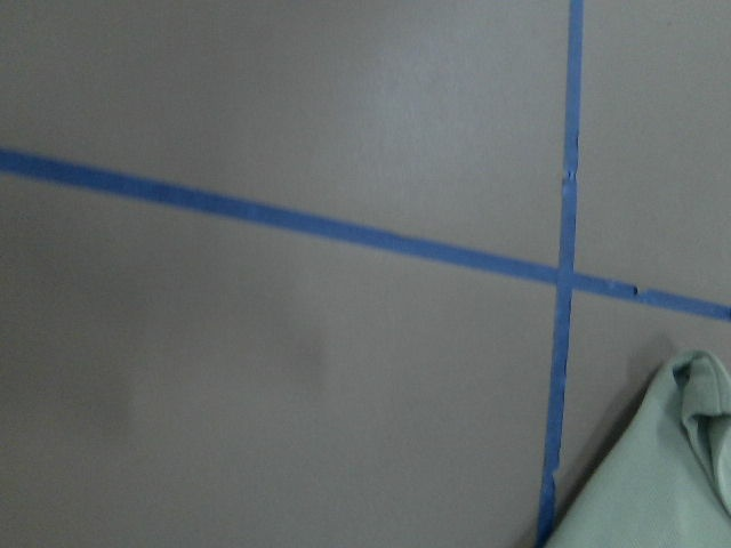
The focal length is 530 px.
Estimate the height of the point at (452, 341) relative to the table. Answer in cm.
It's 0 cm up.

